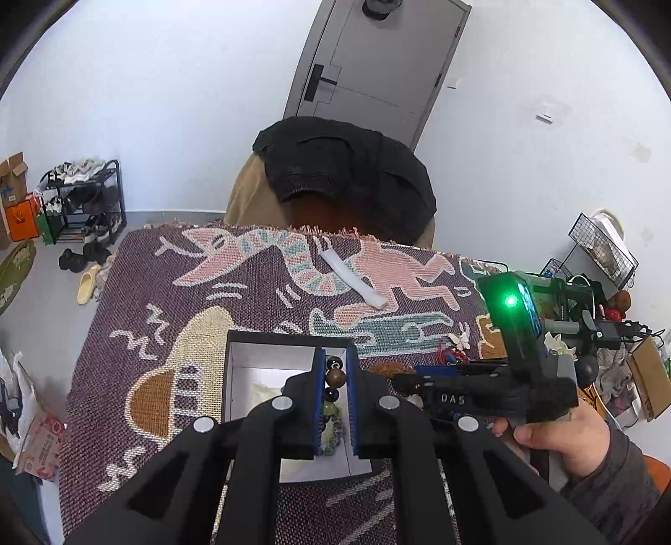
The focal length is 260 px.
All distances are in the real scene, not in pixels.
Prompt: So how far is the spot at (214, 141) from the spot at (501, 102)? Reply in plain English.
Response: It's about 1590 mm.

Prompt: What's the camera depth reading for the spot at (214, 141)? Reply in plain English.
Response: Roughly 1215 mm from the viewpoint.

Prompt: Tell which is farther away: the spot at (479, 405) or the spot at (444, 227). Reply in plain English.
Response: The spot at (444, 227) is further.

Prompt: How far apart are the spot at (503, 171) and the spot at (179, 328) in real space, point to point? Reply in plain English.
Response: approx 1306 mm

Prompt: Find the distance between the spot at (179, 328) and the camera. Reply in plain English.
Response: It's roughly 232 mm from the lens.

